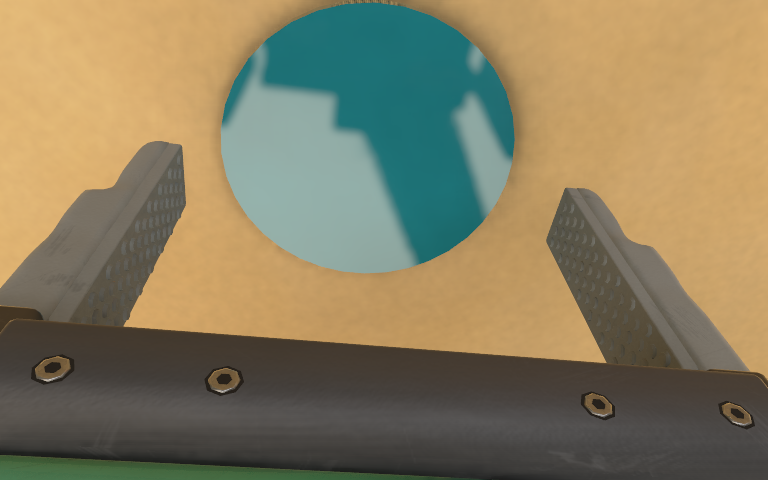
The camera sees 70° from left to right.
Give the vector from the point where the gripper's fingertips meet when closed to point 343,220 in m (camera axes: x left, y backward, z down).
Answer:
(0.013, -0.039, 0.006)

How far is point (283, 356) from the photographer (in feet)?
0.247

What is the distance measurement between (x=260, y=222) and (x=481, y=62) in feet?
0.312

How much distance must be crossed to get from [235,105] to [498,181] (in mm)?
93

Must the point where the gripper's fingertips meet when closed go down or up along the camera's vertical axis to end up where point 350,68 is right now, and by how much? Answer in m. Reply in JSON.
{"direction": "up", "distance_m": 0.040}

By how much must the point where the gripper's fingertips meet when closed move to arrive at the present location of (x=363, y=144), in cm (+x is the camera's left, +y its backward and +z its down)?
(0.5, -2.3, -1.9)

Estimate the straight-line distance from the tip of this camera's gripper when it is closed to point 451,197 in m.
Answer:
0.044

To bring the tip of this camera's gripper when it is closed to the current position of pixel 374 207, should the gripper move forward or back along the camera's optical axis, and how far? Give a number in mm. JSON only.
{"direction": "forward", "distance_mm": 37}

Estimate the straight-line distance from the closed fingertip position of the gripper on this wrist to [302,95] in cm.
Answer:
4.2

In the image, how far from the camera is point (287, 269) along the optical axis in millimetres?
221

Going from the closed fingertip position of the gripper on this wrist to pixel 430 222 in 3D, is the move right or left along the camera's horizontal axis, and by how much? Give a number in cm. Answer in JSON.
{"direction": "right", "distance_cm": 2.0}

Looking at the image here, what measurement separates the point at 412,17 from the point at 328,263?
9.5cm

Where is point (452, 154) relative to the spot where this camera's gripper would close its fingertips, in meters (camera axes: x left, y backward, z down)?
(-0.026, -0.026, -0.016)

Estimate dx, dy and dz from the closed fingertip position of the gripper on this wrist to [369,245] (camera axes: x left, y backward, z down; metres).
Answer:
(0.003, -0.046, 0.015)

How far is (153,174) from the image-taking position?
13.6 centimetres

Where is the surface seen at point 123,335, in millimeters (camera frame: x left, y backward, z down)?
(35, -74, 13)

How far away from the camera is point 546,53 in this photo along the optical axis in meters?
0.177

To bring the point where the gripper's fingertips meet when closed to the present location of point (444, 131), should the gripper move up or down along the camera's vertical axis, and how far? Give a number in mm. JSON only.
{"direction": "up", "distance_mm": 23}

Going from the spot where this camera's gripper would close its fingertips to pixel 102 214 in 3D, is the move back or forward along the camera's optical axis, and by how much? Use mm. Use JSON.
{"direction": "back", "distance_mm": 47}

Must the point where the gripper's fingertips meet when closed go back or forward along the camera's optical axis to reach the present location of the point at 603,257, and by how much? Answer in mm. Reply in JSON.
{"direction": "back", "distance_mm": 27}
